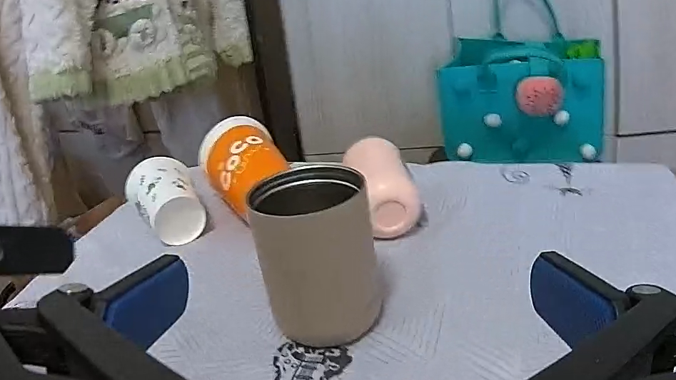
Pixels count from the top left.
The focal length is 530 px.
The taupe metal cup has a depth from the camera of 30.7 cm.
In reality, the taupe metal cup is 7.1 cm wide.
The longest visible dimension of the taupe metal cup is 11.9 cm.
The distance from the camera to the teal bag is 87.9 cm.
